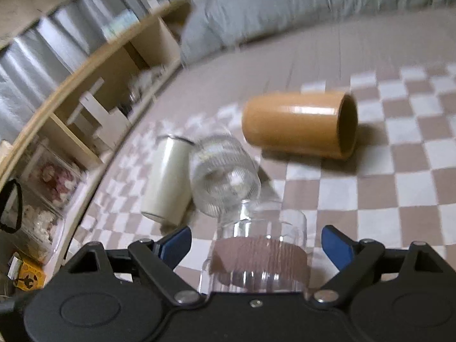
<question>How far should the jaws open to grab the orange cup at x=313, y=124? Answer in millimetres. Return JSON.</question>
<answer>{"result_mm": 65}</answer>
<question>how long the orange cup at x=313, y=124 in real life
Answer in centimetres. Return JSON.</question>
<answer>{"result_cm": 13.0}</answer>
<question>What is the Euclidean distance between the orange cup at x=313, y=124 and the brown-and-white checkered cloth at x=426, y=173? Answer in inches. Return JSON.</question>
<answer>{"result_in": 4.9}</answer>
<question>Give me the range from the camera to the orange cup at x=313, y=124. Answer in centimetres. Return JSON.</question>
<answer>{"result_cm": 22.2}</answer>
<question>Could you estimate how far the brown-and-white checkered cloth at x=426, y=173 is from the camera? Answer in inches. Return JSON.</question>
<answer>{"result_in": 7.4}</answer>
